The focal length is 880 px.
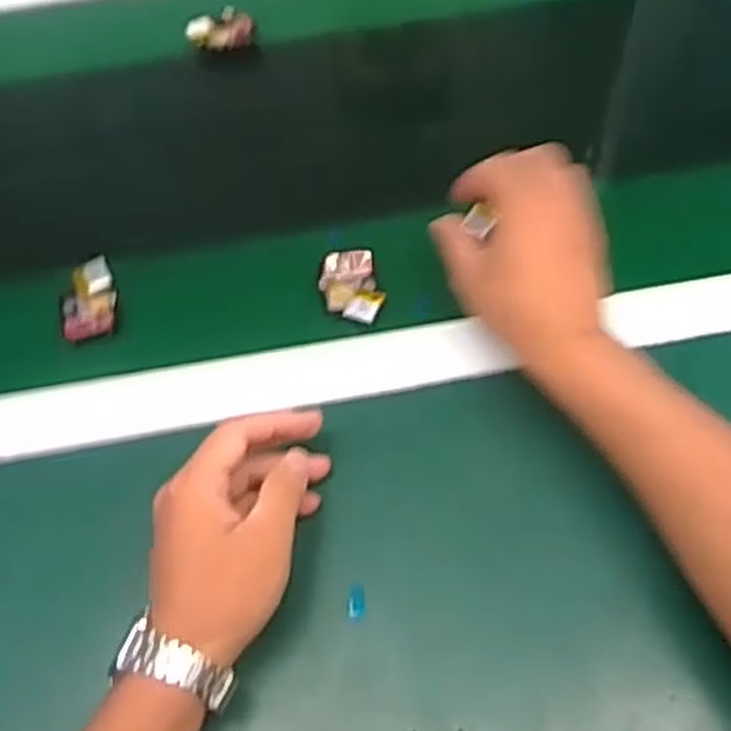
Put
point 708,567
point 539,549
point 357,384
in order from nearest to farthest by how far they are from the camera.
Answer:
point 708,567, point 539,549, point 357,384

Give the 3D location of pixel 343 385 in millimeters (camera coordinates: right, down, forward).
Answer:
(-14, 12, 541)

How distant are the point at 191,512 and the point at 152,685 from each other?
78 millimetres

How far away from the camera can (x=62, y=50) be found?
73.2 centimetres

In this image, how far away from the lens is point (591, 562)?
18.89 inches

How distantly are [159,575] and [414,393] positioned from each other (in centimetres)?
18.5

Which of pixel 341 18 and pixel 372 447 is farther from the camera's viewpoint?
pixel 341 18

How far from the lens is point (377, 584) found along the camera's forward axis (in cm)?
47.8

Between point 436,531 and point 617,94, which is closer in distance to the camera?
point 436,531

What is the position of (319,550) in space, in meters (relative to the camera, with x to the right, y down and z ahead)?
(-0.025, 0.101, 0.489)

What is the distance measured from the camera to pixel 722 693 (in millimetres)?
429

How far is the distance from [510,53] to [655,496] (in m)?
0.91

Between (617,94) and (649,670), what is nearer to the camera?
(649,670)

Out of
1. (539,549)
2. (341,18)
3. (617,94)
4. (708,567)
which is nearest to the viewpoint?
(708,567)

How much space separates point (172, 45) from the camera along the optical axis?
73.8 centimetres

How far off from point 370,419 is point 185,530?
141mm

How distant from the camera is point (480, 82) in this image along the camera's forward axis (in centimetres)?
122.3

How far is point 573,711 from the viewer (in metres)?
0.44

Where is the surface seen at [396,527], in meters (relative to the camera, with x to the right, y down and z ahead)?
(0.017, 0.090, 0.493)

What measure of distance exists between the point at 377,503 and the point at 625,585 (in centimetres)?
14.0

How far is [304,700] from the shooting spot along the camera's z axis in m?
0.44

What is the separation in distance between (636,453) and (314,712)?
20.4cm

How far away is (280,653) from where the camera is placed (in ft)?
1.50
